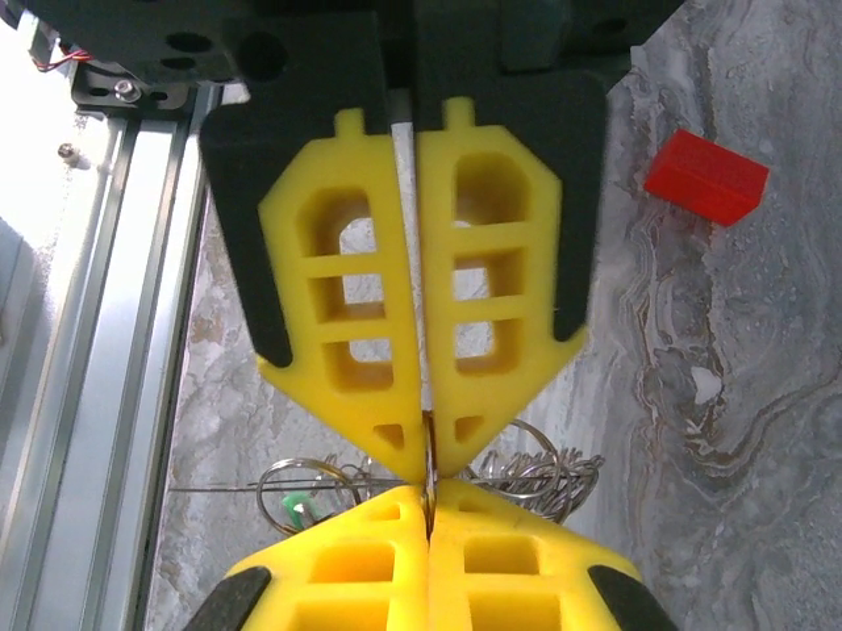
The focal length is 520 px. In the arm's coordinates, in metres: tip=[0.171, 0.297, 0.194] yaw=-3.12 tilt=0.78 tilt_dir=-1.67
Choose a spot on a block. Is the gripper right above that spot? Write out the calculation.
Block: pixel (700, 176)
Where the gripper would land: (387, 501)
Offset right in the image ≈ 0.183 m
Offset up in the image ≈ 0.176 m
Image right, in the arm's axes = (cos(yaw), sin(yaw)) = (cos(-3.12), sin(-3.12)) = (-1.000, -0.022)
Image up, in the arm's axes = (-sin(yaw), cos(yaw)) = (0.022, -1.000)
Move = offset right × image right + offset up × image up = 0.183 × (-1.000, -0.022) + 0.176 × (0.022, -1.000) = (-0.179, -0.180) m
Target = tip + move = (0.171, 0.297) + (-0.179, -0.180) = (-0.008, 0.117) m
Distance to move = √((-0.179)² + (-0.180)²) = 0.254 m
Lined up (within 0.02 m)? 0.254 ≥ 0.02, so no
